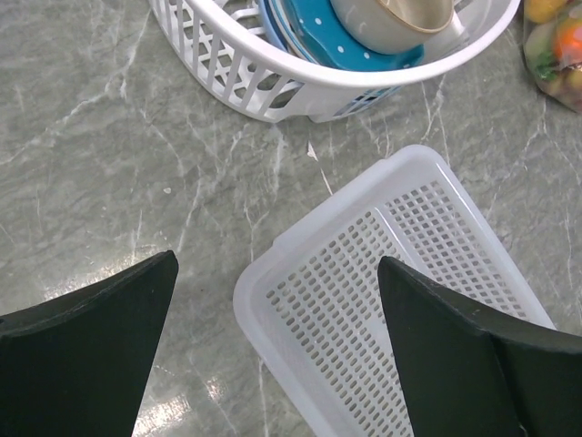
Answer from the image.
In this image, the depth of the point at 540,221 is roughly 0.550 m.
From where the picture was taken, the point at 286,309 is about 0.400 m away.
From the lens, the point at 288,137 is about 0.434 m away.
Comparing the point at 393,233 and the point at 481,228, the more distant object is the point at 393,233.
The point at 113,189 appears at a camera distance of 0.362 m.
